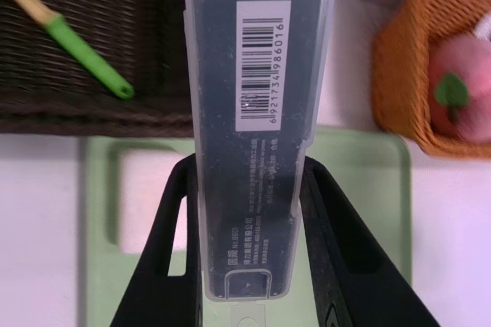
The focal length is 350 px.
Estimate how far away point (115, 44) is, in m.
0.300
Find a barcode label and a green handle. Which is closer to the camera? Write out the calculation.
Barcode label: at (261, 14), depth ≈ 8.3 cm
Green handle: at (58, 29), depth ≈ 26.9 cm
Compare the depths: 8.3 < 26.9
Closer to the camera: barcode label
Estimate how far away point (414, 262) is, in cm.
44.9
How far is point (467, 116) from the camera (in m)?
0.387
